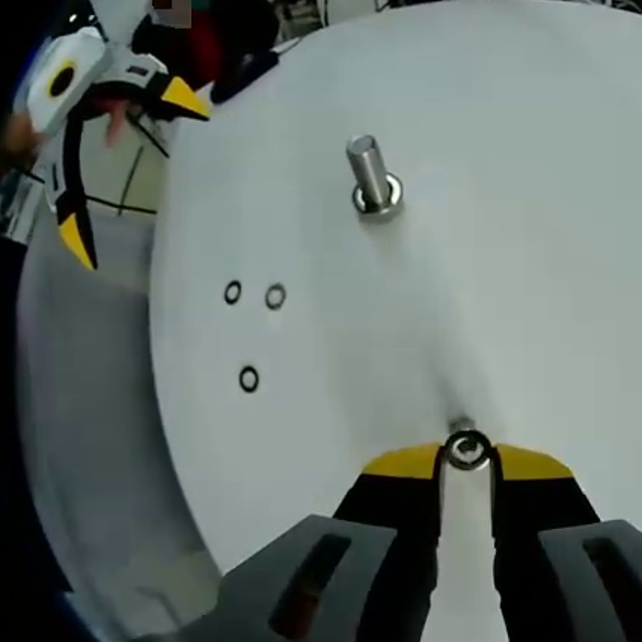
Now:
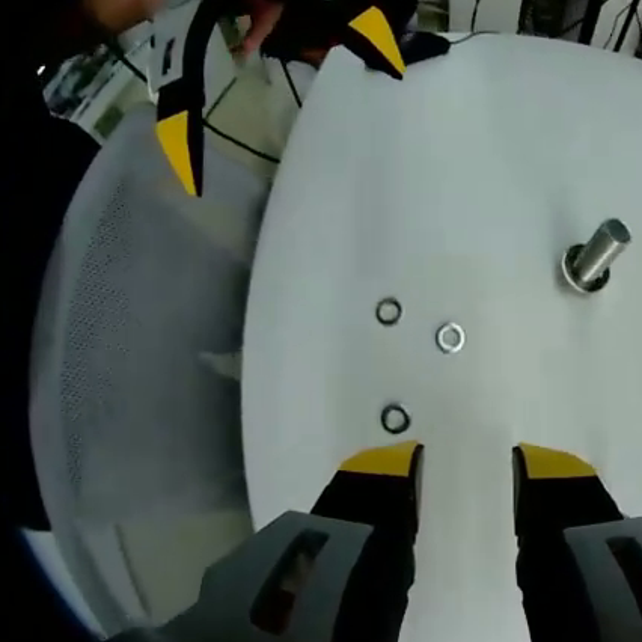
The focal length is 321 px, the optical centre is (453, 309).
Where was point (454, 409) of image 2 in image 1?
[291, 357]
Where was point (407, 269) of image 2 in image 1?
[242, 254]
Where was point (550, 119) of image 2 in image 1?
[359, 84]
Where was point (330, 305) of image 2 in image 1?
[198, 305]
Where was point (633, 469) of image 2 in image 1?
[494, 377]
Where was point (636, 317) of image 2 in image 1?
[454, 220]
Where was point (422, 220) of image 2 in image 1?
[251, 212]
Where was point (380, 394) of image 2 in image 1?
[238, 362]
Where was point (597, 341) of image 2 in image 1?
[411, 256]
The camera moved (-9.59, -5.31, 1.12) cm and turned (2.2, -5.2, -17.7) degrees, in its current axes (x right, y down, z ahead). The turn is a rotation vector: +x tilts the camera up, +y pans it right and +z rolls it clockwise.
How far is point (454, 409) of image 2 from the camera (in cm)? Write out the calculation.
In image 1: (291, 357)
Lens distortion: too large to triangulate
Estimated depth ~ 18.8 cm
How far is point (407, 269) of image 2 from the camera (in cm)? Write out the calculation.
In image 1: (242, 254)
Lens distortion: too large to triangulate
Estimated depth ~ 21.6 cm
